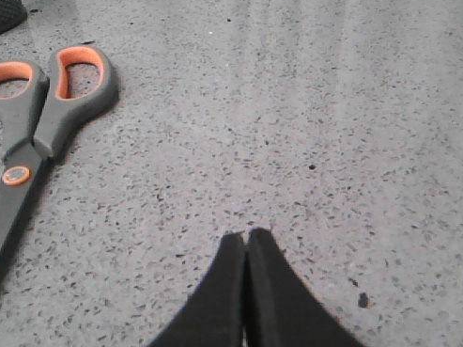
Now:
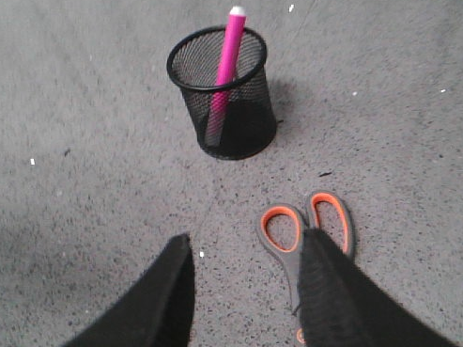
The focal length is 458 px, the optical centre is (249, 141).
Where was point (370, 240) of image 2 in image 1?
[139, 87]
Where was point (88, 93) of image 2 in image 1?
out of view
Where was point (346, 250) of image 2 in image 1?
[99, 87]
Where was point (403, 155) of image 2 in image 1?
[186, 23]
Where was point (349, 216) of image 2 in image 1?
[114, 71]
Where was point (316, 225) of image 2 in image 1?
[60, 73]
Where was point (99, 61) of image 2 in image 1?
out of view
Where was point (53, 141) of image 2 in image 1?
out of view
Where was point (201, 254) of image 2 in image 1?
out of view
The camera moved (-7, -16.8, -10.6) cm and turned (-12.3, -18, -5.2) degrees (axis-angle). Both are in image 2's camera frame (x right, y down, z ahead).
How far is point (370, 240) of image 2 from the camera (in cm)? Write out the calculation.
Match in image 1: (139, 87)
Lens distortion: small
Corrected for the turn = (139, 87) rotated by (12.3, 18, 5.2) degrees = (294, -19)
Disparity in y = -19 − 240 = -259 px
Pixels from centre = -19 − 141 = -160 px
Depth = (focal length × move down − pixels from centre × move ahead) / disparity = (458 × (-16.8) − (-160) × (-10.6)) / (-259) = (-7694.4 − 1696) / (-259) = -9390.4 / (-259) = 36.3 cm
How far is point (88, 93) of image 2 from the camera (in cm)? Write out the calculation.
Match in image 1: out of view, so can't triangulate
Estimated depth ≈ 54.2 cm
